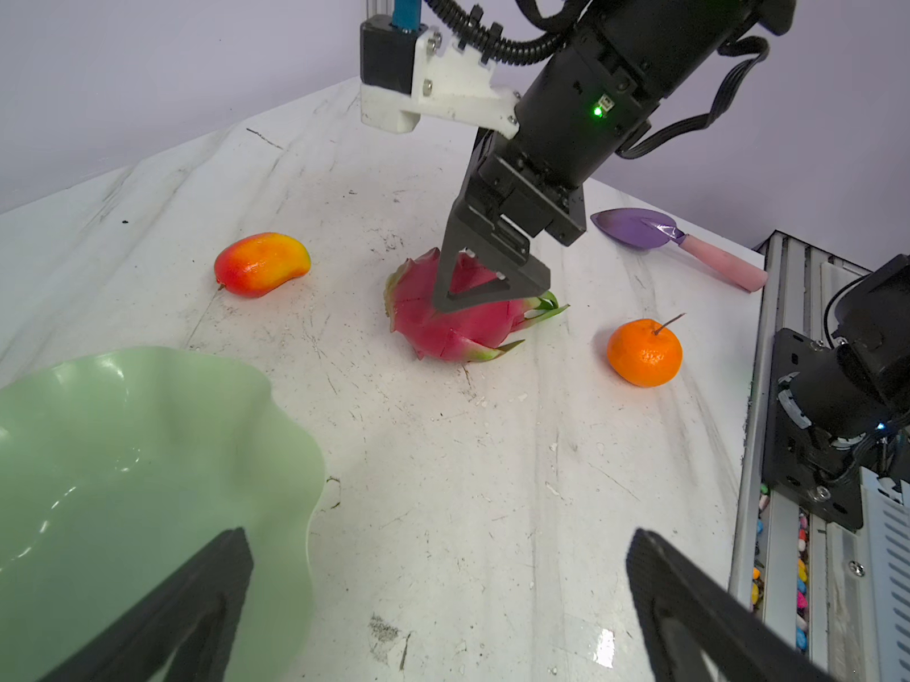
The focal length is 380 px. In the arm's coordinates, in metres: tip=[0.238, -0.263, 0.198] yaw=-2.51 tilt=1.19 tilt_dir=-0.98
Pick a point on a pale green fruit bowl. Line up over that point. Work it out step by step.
Pale green fruit bowl: pixel (74, 486)
Spot straight below the gripper: (407, 639)
Gap right in the image ≈ -0.215 m
Gap up in the image ≈ 0.070 m
Image right, in the arm's axes = (cos(yaw), sin(yaw)) = (cos(-2.51), sin(-2.51)) = (-0.807, -0.590)
Image up, in the arm's axes = (-sin(yaw), cos(yaw)) = (0.590, -0.807)
Move = gap right × image right + gap up × image up = -0.215 × (-0.807, -0.590) + 0.070 × (0.590, -0.807) = (0.215, 0.070) m
New position = tip + move = (0.238, -0.263) + (0.215, 0.070) = (0.453, -0.193) m
Distance to move = √(0.215² + 0.070²) = 0.226 m
Lined up already (within 0.02 m)? 0.226 ≥ 0.02, so no
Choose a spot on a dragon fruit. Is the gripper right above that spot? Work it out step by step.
Dragon fruit: pixel (464, 335)
Spot straight below the gripper: (407, 639)
Gap right in the image ≈ 0.032 m
Gap up in the image ≈ 0.172 m
Image right, in the arm's axes = (cos(yaw), sin(yaw)) = (cos(-2.51), sin(-2.51)) = (-0.807, -0.590)
Image up, in the arm's axes = (-sin(yaw), cos(yaw)) = (0.590, -0.807)
Move = gap right × image right + gap up × image up = 0.032 × (-0.807, -0.590) + 0.172 × (0.590, -0.807) = (0.076, -0.158) m
New position = tip + move = (0.238, -0.263) + (0.076, -0.158) = (0.314, -0.421) m
Distance to move = √(0.076² + (-0.158)²) = 0.175 m
Lined up (within 0.02 m)? 0.175 ≥ 0.02, so no
